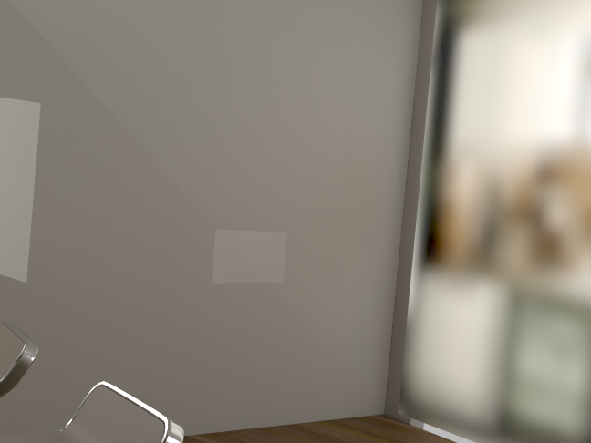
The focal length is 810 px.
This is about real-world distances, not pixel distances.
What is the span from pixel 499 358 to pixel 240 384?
1.45 metres

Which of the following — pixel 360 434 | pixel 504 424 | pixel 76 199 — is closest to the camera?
pixel 76 199

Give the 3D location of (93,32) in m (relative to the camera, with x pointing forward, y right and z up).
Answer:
(3.99, -0.97, 0.92)

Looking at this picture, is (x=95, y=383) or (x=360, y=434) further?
(x=360, y=434)

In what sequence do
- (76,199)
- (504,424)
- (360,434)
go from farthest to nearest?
1. (360,434)
2. (504,424)
3. (76,199)

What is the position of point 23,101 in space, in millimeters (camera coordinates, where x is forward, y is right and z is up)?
(3834, -1249, 554)

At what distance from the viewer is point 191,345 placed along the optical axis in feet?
14.4

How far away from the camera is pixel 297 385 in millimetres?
4818

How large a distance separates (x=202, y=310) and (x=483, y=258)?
5.27ft

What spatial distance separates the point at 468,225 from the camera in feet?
15.4

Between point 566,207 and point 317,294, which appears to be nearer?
point 566,207

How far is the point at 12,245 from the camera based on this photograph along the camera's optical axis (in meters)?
3.86

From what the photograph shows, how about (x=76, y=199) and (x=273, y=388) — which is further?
(x=273, y=388)

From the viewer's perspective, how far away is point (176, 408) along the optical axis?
4384mm

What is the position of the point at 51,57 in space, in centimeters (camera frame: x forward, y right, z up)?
(389, -114, 77)

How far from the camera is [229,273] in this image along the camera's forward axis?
4.51m

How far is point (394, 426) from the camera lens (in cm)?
494

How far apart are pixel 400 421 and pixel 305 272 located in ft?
3.81

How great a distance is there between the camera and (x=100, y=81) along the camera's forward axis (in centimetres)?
403

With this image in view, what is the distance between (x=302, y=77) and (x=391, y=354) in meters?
1.86

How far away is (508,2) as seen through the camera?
4536mm

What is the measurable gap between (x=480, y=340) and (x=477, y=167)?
1.00m

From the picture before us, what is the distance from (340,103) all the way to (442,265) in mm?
1157
